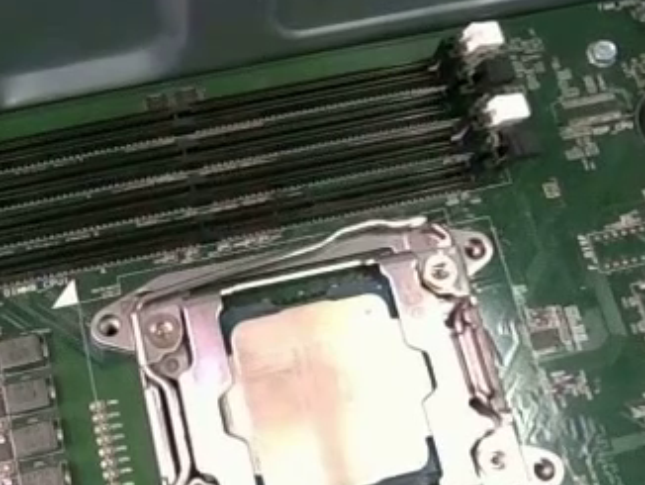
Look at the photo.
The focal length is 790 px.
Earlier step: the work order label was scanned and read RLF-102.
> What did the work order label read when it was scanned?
RLF-102
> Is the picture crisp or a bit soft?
A bit soft and blurry
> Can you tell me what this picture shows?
A close view of a green circuit board with a processor held in a metal socket frame, next to a row of long black memory slots.
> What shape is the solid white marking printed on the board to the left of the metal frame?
A triangle
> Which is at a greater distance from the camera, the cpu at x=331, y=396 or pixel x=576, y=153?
pixel x=576, y=153
